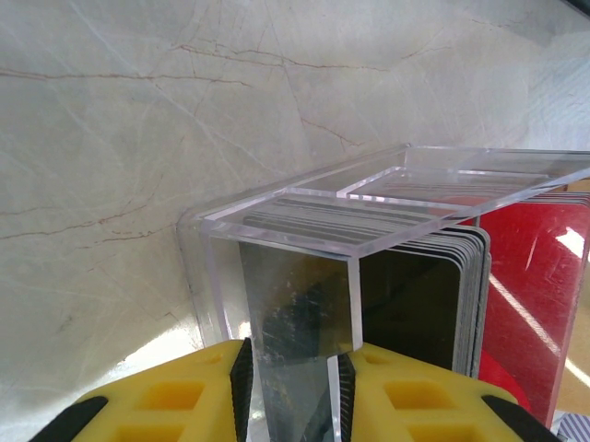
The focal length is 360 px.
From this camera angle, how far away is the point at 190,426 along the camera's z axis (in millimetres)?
54

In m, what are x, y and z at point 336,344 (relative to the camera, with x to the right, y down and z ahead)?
(0.010, 0.027, 0.080)

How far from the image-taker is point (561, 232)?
0.292ft

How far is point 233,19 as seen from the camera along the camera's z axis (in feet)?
0.294

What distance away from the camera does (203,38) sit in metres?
0.086

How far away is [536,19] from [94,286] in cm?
22.6

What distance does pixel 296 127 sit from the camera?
0.109 m

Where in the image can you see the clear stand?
(369,212)

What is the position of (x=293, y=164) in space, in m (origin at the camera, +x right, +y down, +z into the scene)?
(0.001, -0.018, 0.111)

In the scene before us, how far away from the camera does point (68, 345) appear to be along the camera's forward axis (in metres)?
0.085

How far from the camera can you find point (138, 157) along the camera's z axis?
0.084m

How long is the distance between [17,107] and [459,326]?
4.03 inches

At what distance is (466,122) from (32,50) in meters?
0.161

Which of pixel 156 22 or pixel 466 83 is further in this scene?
pixel 466 83

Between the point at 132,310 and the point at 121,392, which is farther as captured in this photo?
the point at 132,310

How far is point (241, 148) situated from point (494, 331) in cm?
9.1

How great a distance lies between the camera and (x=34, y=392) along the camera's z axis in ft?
0.272
